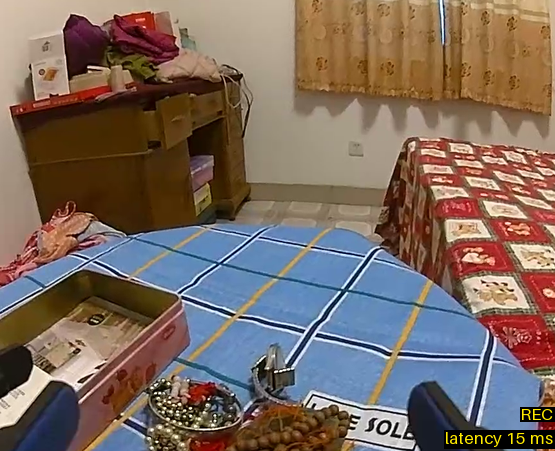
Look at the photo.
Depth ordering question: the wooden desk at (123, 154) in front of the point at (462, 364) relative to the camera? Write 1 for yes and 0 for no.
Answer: 0
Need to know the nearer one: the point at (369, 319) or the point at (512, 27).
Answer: point at (369, 319)
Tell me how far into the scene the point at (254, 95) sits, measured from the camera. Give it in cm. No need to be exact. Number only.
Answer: 223
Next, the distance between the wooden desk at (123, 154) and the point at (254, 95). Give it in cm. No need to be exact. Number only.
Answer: 118
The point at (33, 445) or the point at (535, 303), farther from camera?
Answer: point at (535, 303)
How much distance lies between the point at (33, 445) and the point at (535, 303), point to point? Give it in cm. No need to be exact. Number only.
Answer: 47
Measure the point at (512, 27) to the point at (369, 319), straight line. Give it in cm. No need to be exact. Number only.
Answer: 216
